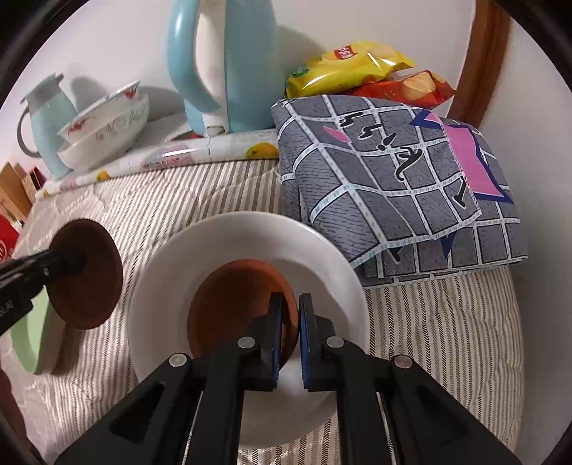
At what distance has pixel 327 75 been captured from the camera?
8.63 inches

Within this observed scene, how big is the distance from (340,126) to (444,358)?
218 mm

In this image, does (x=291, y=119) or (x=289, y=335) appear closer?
(x=289, y=335)

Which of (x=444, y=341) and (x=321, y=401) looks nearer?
(x=321, y=401)

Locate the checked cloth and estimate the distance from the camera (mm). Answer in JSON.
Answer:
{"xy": [393, 172], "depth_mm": 168}

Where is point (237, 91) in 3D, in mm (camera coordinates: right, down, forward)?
(-61, -172, 199)

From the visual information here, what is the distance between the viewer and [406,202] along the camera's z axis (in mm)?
156

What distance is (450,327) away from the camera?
139 mm

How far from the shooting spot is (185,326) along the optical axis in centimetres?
11.7

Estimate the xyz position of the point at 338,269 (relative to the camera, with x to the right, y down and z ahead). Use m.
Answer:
(0.024, 0.013, 0.109)

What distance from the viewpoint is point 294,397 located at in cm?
9.4

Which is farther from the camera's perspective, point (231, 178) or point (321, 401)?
point (231, 178)

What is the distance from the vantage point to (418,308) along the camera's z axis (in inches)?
5.89

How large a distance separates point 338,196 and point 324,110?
0.11 m

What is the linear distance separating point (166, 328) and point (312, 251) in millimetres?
95

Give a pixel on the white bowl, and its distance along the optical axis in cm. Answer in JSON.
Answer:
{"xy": [250, 236], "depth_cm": 12.7}

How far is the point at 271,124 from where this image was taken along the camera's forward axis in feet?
0.84

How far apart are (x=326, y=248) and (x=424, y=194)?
12.2 cm

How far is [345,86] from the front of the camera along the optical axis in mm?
226
